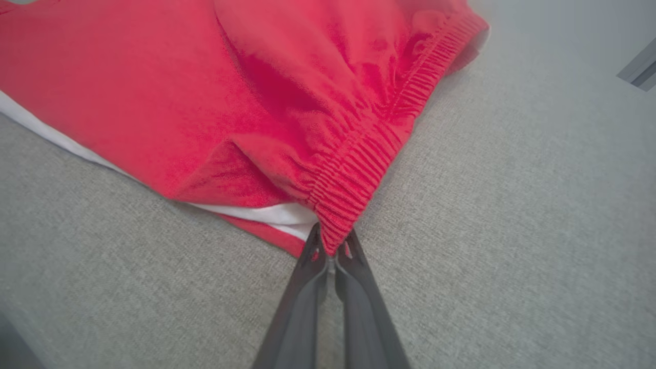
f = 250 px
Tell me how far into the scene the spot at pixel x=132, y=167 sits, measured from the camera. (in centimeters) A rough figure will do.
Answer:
12 centimeters.
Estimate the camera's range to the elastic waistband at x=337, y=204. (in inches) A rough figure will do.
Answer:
4 inches.
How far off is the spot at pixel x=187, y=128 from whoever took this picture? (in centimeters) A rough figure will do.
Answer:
12 centimeters.
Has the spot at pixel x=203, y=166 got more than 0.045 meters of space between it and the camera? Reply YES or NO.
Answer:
YES.
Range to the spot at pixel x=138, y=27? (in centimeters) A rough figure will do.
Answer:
15 centimeters.
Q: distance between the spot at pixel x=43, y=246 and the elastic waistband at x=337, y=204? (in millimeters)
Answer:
138 millimeters.
